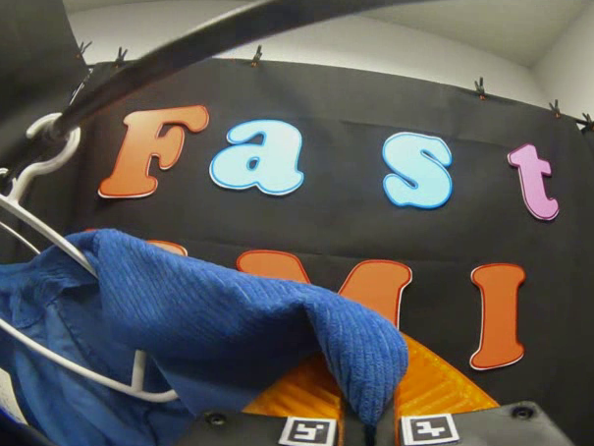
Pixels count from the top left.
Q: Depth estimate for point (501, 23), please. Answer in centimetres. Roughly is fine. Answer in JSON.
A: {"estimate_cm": 156}
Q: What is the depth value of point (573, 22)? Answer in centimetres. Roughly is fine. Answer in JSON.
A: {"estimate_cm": 120}
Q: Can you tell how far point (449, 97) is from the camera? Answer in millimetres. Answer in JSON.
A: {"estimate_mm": 867}
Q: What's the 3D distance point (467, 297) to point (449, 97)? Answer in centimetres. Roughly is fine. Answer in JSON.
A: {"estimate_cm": 72}
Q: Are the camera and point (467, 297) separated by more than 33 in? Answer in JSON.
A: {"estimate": false}
